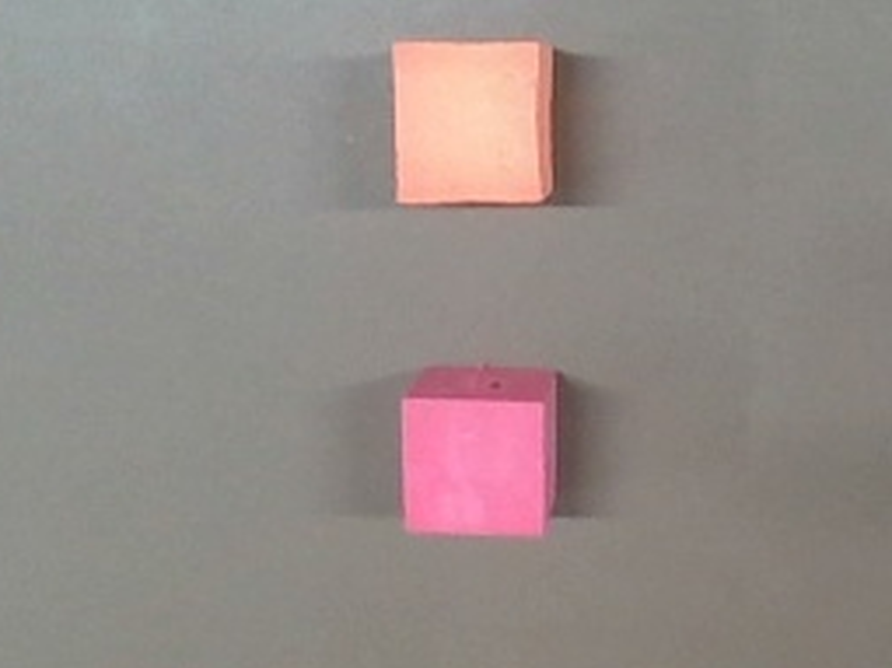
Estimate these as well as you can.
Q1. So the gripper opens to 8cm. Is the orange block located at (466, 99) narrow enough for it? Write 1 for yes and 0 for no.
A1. 1

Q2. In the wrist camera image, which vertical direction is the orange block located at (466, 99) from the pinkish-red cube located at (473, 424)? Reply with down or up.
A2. Up.

